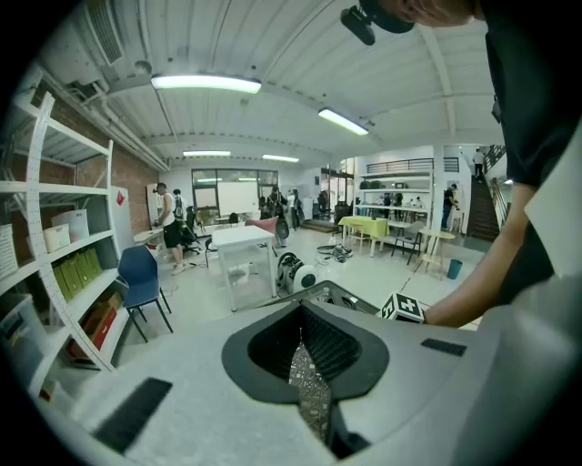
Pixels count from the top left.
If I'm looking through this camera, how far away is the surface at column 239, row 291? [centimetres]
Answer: 169.0 cm
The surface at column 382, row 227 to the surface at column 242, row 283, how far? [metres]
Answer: 2.750 m
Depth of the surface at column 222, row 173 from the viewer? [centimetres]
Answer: 433.9 cm
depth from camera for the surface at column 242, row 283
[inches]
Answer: 74.1 in
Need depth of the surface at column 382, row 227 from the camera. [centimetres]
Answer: 251.3 cm
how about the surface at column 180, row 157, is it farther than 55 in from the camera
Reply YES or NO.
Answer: YES
